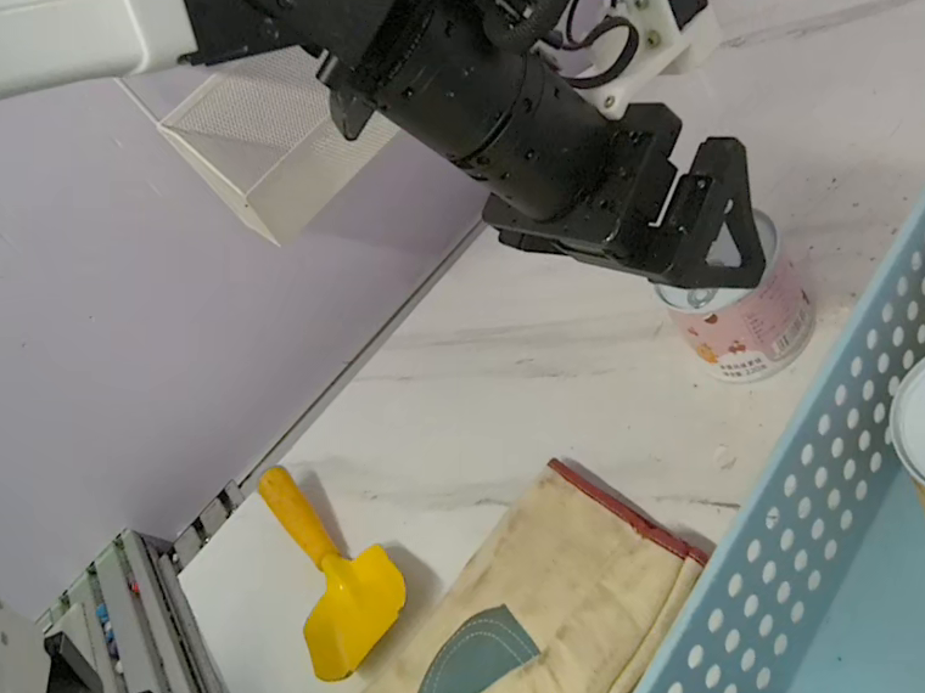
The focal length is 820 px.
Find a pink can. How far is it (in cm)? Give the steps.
Pixel: (746, 330)
Opposite edges: (691, 347), (795, 271)
Span in the image = √((795 − 691)² + (347 − 271)²) = 129 px
True span ≈ 6.8 cm
Distance = focal length × true span / span in the image = 820 × 6.8 / 129 = 43.2 cm
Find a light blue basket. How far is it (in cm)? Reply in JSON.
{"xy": [835, 634], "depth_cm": 35.5}
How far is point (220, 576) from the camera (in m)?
0.618
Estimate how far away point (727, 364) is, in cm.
46.6
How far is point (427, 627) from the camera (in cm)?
46.7
